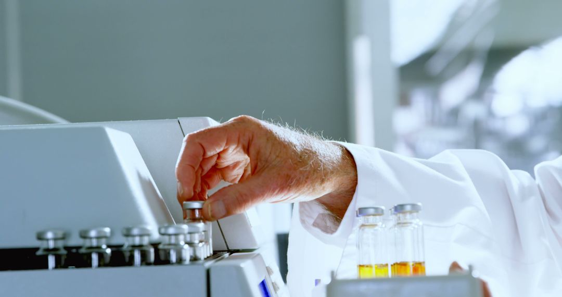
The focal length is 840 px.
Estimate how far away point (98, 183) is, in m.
0.588
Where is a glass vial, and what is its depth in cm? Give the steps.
Location: (408, 241)
Endpoints: (407, 203), (408, 275)
Span in pixels = sqrt((408 - 407)^2 + (275 - 203)^2) = 72 px
True span ≈ 5.1 cm
Distance from the camera = focal length * true span / span in pixels = 840 * 5.1 / 72 = 59.5 cm
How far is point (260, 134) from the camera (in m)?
0.707
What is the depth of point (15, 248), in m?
0.576
